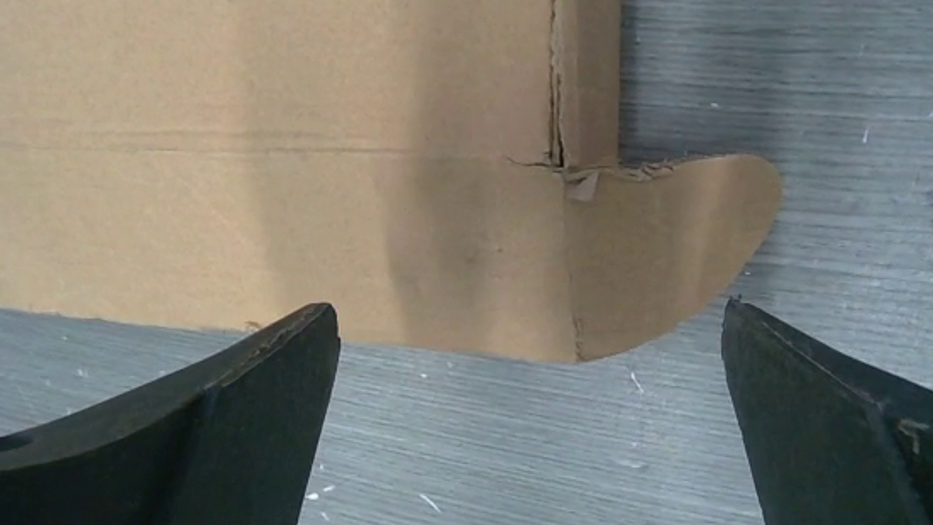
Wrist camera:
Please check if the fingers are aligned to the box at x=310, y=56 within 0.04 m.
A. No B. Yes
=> A
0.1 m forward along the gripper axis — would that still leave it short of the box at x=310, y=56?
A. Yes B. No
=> B
